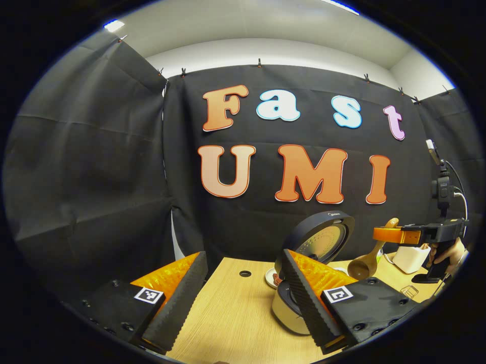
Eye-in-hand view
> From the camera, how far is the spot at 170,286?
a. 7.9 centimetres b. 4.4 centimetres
a.
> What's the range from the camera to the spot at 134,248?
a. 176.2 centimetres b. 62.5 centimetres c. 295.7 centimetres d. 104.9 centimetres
b.
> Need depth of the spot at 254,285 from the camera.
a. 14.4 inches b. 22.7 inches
b.
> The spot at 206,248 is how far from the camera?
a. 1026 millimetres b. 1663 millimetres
a.
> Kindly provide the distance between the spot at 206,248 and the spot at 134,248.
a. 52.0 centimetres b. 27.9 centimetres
a.
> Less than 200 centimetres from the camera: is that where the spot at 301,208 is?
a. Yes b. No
a.
